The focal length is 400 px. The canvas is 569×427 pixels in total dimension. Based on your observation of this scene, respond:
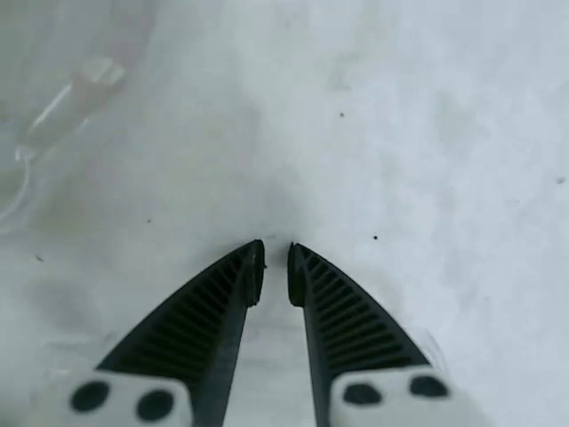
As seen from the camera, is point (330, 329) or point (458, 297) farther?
point (458, 297)

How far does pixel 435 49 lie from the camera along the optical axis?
0.423 feet

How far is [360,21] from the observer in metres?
0.13

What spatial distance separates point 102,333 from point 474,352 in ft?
0.51

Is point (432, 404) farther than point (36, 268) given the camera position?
No

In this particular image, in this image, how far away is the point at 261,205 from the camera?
0.14 meters

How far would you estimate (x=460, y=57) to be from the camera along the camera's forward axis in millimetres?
130

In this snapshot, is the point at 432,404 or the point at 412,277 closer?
the point at 432,404

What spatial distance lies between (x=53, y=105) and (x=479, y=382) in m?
0.20

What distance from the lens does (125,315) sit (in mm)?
159

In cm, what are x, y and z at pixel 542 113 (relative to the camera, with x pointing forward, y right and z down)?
(13.7, 8.5, -3.4)

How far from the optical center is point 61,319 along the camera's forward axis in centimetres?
15.9

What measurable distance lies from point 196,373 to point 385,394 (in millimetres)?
39

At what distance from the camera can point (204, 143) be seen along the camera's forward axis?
0.448ft

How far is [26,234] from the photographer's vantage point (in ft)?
0.48

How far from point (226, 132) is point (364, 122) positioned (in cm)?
4.7

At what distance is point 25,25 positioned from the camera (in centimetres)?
12.2

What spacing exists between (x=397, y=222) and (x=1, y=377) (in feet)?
0.56

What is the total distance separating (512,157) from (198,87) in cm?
11.1

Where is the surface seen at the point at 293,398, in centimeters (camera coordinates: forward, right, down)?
(17.6, 0.1, 8.1)

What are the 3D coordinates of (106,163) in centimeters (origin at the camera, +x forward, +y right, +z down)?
(13.8, -6.4, -1.7)
